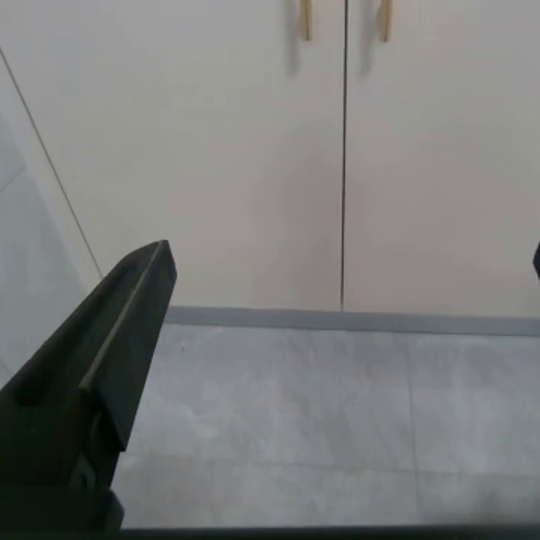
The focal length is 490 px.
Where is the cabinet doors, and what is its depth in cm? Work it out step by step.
Location: (218, 150)
Opposite edges: (50, 155), (342, 155)
Size in pixels = 342 - 50 = 292 px
Real size ≈ 41.0 cm
Distance from the camera = focal length × real size / size in pixels = 490 × 41.0 / 292 = 68.8 cm
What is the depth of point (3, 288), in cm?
66.3
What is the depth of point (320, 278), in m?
0.84
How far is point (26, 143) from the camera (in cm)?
67.1
